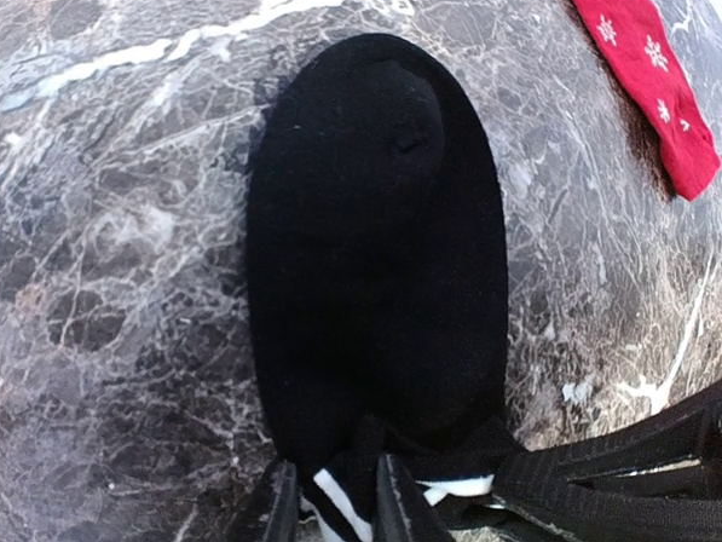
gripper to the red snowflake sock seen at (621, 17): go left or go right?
Right, as far as I can tell.
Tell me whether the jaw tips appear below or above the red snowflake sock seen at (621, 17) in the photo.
The jaw tips appear below the red snowflake sock seen at (621, 17) in the photo.
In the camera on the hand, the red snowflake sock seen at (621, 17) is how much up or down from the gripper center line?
Around 5.3 inches up, I think.
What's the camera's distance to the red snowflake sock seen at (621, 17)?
Depth: 5.8 inches.
